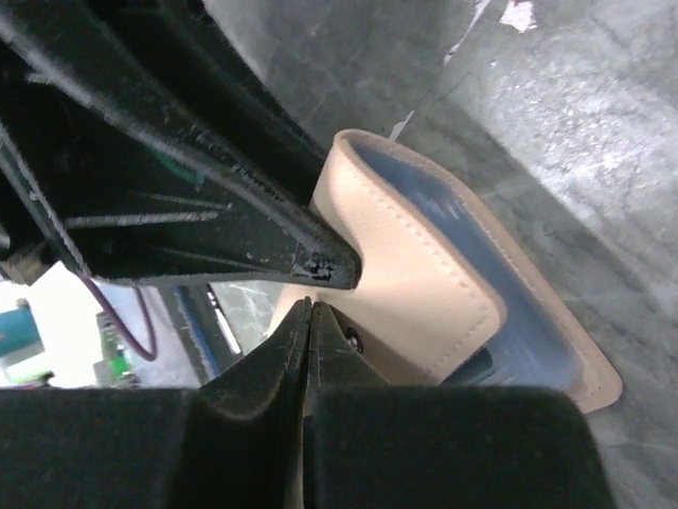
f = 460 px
The picture puts the card holder at pixel column 406, row 266 at a depth of 0.112 m.
Checking the spot at column 630, row 30 against the spot at column 510, row 110, the farther from the camera turns out to be the spot at column 510, row 110.
Looking through the camera, the spot at column 149, row 107 is about 0.105 m away.
